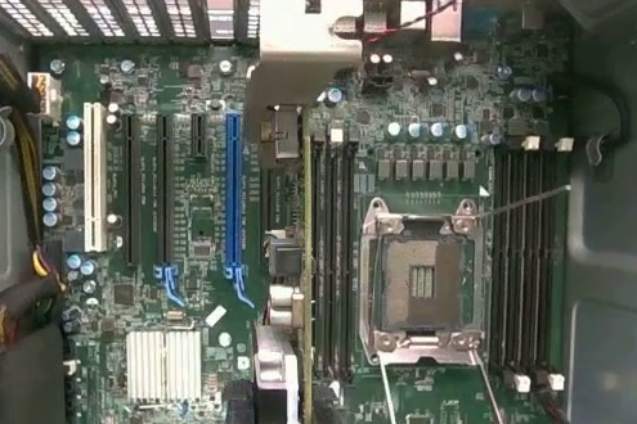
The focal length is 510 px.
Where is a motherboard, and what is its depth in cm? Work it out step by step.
Location: (175, 224)
Edges: (47, 226), (563, 241)
Apparent span = sqrt((563 - 47)^2 + (241 - 226)^2) = 516 px
Actual span: about 31.6 cm
Distance = focal length * actual span / apparent span = 510 * 31.6 / 516 = 31.2 cm
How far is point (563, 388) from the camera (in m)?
0.311
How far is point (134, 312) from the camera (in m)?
0.307
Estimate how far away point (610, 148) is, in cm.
27.9
